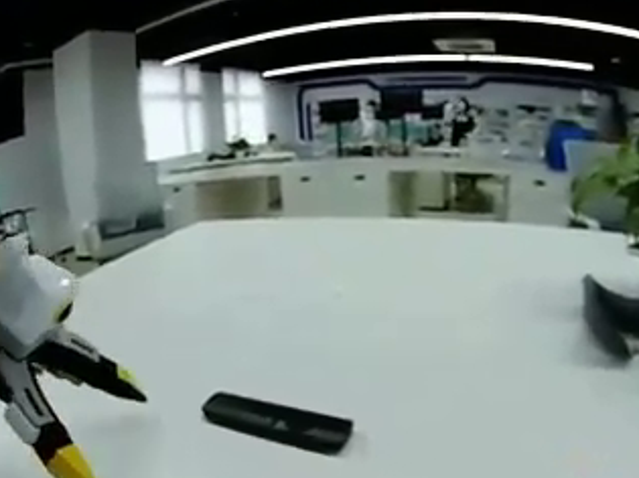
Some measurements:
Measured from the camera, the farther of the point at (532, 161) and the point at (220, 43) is the point at (220, 43).
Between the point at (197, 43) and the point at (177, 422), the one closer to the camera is the point at (177, 422).
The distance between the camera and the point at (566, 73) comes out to 4.03 m.
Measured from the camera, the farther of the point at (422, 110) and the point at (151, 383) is the point at (422, 110).
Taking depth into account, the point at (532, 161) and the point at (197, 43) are 3.37 m apart.
